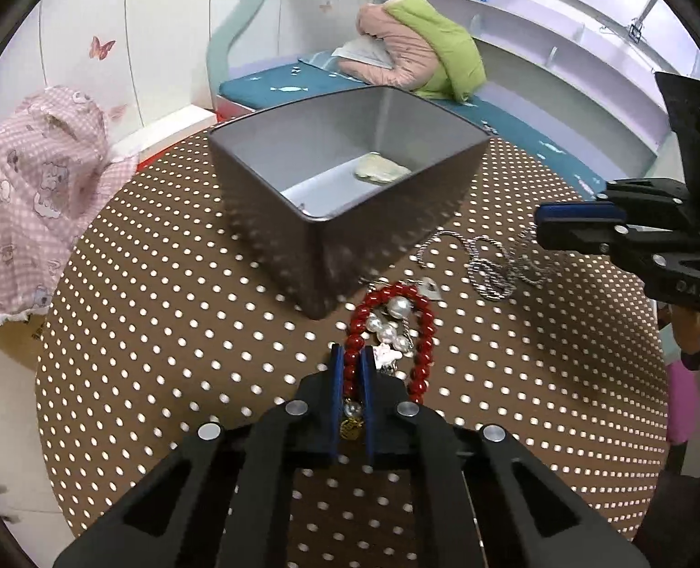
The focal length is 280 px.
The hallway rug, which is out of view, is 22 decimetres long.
Tell me the distance from the camera to the spot at (x=462, y=114). I need it in mm. Roughly is fine. Number only.
1030
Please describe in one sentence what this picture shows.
A black gripper is positioned over a strand of dark red beads on a polka-dotted round surface, beside an open dark container and a silver-coloured chain, with a bed in the background.
what is the distance from camera to the dotted brown table at (x=167, y=310) minus the distance to the spot at (x=288, y=227)
I need it in mm. Roughly is fine. Number only.
34
How far into the scene is the spot at (x=314, y=72), counting from the camera? I need it in mm. Roughly is fine. Number only.
1142
distance from camera to the spot at (x=421, y=394)? I need it in mm. Roughly is fine. Number only.
120
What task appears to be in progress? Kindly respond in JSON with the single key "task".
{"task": "picking up jewellery from the table, possibly to place it in the container"}
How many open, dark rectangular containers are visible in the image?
One container
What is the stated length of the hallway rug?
22 decimetres
